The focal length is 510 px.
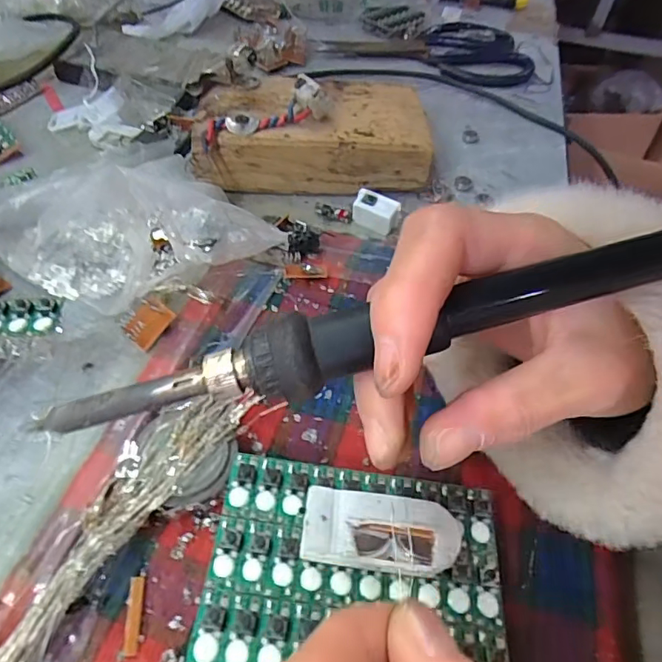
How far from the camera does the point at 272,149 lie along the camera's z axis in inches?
11.54

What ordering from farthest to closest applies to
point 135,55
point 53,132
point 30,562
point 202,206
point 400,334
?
point 135,55 > point 53,132 > point 202,206 > point 30,562 > point 400,334

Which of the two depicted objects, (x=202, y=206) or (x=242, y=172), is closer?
(x=202, y=206)

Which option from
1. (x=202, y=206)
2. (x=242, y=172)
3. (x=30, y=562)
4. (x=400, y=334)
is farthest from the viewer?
(x=242, y=172)

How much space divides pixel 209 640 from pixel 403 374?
106 millimetres

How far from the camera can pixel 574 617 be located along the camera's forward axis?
18.5 centimetres

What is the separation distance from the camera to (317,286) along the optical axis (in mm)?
270

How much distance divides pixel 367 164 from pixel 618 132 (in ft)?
4.712

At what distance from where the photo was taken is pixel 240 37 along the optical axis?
0.439 m

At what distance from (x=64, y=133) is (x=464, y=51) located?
0.362 meters

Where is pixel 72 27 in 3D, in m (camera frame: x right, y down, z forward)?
(-0.205, -0.241, 0.384)

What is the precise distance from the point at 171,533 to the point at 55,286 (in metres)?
0.140

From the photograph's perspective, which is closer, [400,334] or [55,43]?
[400,334]

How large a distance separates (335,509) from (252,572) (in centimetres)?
3.3

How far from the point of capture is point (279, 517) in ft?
0.604

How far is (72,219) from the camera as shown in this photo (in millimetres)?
272

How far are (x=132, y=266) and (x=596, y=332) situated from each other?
0.218 meters

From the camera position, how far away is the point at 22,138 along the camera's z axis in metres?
0.332

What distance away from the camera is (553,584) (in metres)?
0.192

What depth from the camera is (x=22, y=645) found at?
0.522 feet

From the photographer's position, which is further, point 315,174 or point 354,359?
point 315,174

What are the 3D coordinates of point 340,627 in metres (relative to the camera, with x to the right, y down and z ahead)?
(0.002, 0.057, 0.107)

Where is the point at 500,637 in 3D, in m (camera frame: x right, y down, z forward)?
(0.052, 0.093, 0.168)
